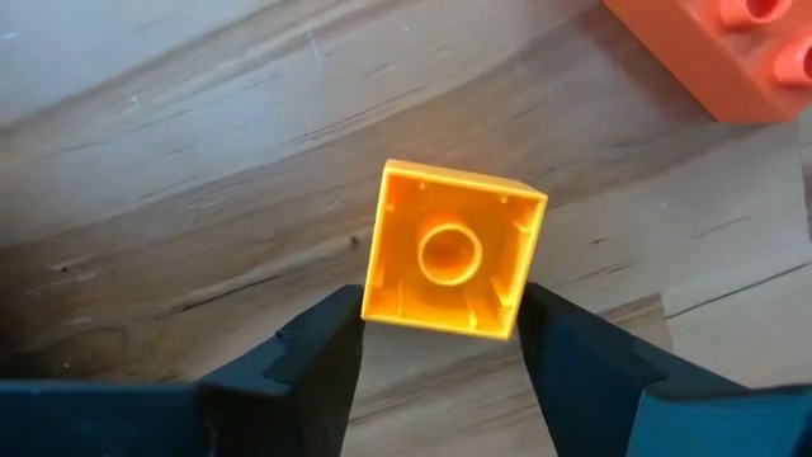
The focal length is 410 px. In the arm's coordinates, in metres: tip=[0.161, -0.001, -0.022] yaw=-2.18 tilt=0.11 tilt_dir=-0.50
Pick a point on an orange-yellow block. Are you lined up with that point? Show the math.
Orange-yellow block: pixel (451, 254)
Going straight down, the gripper lands at: (446, 304)
Offset right in the image ≈ -0.002 m
Offset up in the image ≈ 0.020 m
Image right, in the arm's axes = (cos(yaw), sin(yaw)) = (cos(-2.18), sin(-2.18)) = (-0.572, -0.820)
Image up, in the arm's axes = (-sin(yaw), cos(yaw)) = (0.820, -0.572)
Move = offset right × image right + offset up × image up = -0.002 × (-0.572, -0.820) + 0.020 × (0.820, -0.572) = (0.018, -0.010) m
New position = tip + move = (0.161, -0.001) + (0.018, -0.010) = (0.179, -0.011) m
Distance to move = √(0.018² + (-0.010)²) = 0.021 m
Lined up (within 0.02 m)? 0.021 ≥ 0.02, so no
